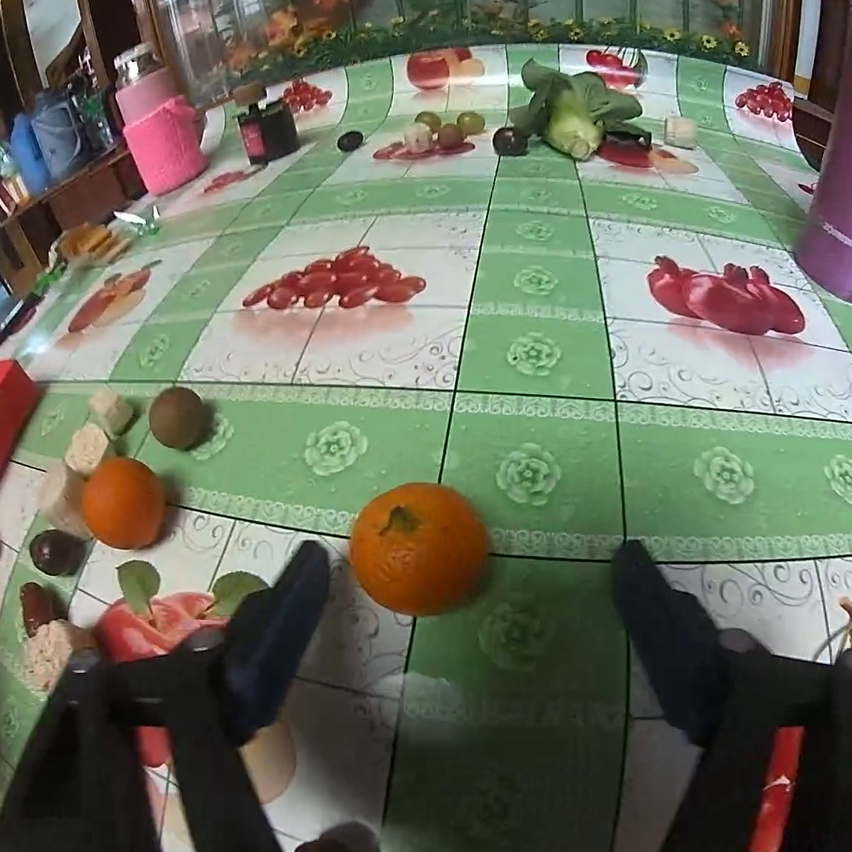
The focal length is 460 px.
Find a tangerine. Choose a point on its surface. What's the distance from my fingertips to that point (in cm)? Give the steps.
Where the fingertips would meet: at (472, 557), depth: about 12.9 cm
Tangerine: at (418, 542), depth: about 10.1 cm
Ahead = object depth - fingertip depth = 10.1 - 12.9 = -2.8 cm
Right of the fingertips: about -1.2 cm
Down from the fingertips: about -1.1 cm
Straight-line distance = sqrt(ahead^2 + right^2 + down^2) = sqrt((-2.8)^2 + (-1.2)^2 + (-1.1)^2) = 3.2 cm
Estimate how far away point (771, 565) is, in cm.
11.5
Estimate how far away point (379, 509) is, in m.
0.108
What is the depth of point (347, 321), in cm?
19.4
